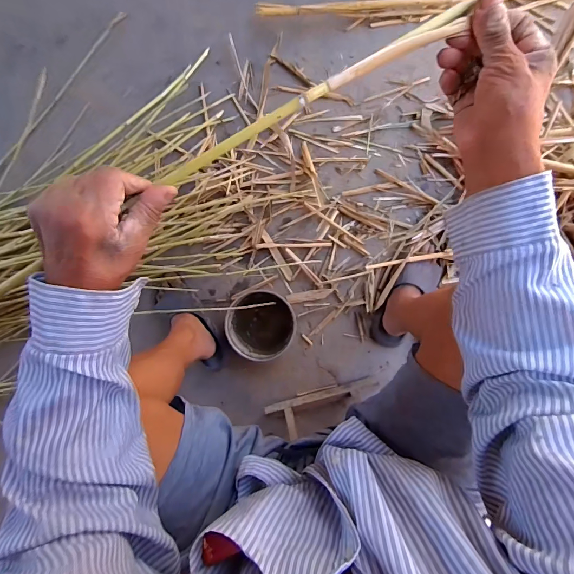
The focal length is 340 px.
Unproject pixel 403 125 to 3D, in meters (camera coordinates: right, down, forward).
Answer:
(0.275, -0.382, 0.809)

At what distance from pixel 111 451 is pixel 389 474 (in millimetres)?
269

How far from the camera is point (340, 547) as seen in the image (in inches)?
11.43

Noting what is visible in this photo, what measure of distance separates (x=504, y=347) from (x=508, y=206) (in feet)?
0.421

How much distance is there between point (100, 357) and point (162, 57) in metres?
0.810

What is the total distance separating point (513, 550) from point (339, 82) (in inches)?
14.30

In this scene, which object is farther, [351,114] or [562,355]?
[351,114]

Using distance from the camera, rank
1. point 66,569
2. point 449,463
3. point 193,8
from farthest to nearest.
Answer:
point 193,8, point 449,463, point 66,569

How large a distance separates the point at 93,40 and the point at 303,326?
0.866 meters

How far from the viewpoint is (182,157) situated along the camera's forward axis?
765mm

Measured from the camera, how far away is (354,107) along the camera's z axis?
2.669 feet

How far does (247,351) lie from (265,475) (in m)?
0.387

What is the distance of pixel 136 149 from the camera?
2.513 feet

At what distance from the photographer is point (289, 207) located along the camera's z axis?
0.828 meters

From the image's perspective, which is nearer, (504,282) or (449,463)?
(504,282)

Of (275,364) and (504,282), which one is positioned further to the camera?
(275,364)

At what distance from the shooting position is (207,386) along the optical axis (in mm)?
879

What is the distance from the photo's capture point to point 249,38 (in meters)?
0.807

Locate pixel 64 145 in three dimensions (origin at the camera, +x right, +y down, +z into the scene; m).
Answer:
(-0.570, -0.361, 0.873)

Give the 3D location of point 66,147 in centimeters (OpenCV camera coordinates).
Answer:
(-56.6, -35.8, 87.8)

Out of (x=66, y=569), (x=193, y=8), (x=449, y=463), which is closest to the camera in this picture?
(x=66, y=569)

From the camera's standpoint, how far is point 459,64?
0.305 metres

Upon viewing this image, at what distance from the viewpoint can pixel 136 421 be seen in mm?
358
